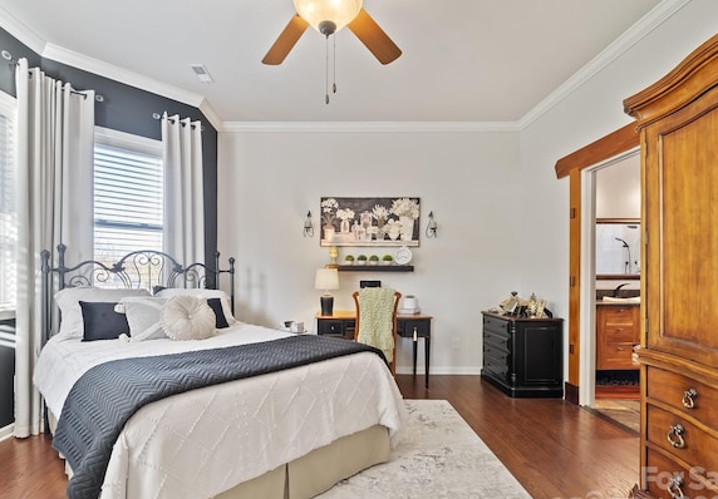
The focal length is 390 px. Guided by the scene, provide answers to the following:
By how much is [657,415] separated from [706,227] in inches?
36.8

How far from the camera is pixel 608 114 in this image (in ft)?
10.8

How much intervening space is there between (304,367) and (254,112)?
3412 millimetres

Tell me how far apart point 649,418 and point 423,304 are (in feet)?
9.71

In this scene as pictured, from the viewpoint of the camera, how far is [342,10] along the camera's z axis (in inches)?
72.5

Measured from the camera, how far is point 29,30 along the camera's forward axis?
3.06 m

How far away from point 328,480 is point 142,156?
134 inches

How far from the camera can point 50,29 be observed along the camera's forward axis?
3.06 meters

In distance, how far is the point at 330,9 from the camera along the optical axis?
1.82 m

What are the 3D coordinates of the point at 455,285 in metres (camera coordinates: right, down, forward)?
(1.18, 0.44, 4.80)

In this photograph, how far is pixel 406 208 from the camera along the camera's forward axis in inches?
190

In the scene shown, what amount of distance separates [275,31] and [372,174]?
2133mm

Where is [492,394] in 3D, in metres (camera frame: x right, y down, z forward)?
(1.36, 1.48, 3.94)

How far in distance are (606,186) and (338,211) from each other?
3380 mm

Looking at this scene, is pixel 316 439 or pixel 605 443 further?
pixel 605 443

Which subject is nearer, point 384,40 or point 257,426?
point 257,426

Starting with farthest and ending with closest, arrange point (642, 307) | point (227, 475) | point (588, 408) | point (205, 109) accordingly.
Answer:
point (205, 109)
point (588, 408)
point (642, 307)
point (227, 475)

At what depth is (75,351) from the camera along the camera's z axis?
245 cm

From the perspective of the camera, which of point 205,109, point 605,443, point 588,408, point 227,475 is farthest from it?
point 205,109

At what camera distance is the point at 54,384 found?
2.37m

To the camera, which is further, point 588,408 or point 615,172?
point 615,172

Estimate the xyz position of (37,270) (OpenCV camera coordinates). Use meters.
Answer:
(-2.43, 0.16, 3.04)

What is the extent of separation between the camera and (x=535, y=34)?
2980 millimetres
